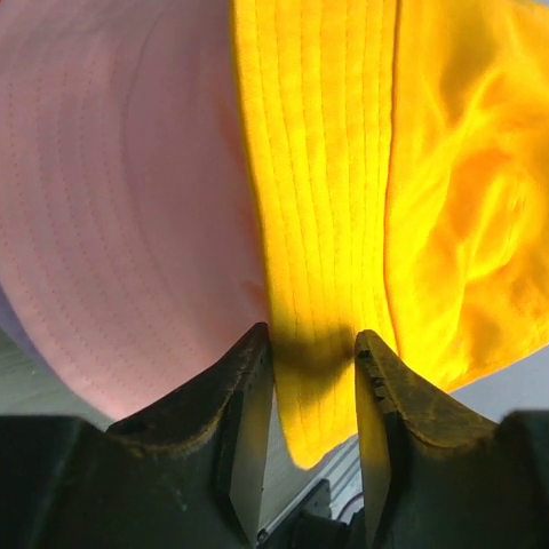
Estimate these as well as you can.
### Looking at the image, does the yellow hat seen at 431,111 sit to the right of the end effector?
Yes

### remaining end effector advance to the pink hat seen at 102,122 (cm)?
6.1 cm

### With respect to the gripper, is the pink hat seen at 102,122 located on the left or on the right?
Left

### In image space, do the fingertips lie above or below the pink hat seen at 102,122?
Below

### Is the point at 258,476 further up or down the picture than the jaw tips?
Down

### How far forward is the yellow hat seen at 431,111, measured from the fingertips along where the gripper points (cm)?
5.4 cm

